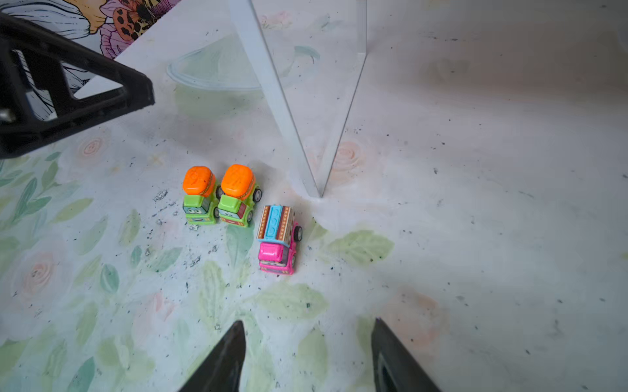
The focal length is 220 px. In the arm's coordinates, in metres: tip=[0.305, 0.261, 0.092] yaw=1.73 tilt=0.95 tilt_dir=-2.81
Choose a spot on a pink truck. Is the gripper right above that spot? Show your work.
Pink truck: at (280, 233)
Where the gripper would land: (331, 329)
Gap right in the image ≈ -0.032 m
Gap up in the image ≈ 0.063 m
Image right, in the arm's axes = (cos(yaw), sin(yaw)) = (cos(1.73), sin(1.73)) = (-0.159, 0.987)
Image up, in the arm's axes = (-sin(yaw), cos(yaw)) = (-0.987, -0.159)
Move = gap right × image right + gap up × image up = -0.032 × (-0.159, 0.987) + 0.063 × (-0.987, -0.159) = (-0.057, -0.042) m
Target = tip + move = (0.305, 0.261) + (-0.057, -0.042) = (0.248, 0.219) m
Length of the move = √((-0.057)² + (-0.042)²) = 0.071 m
Lined up (within 0.02 m)? 0.071 ≥ 0.02, so no
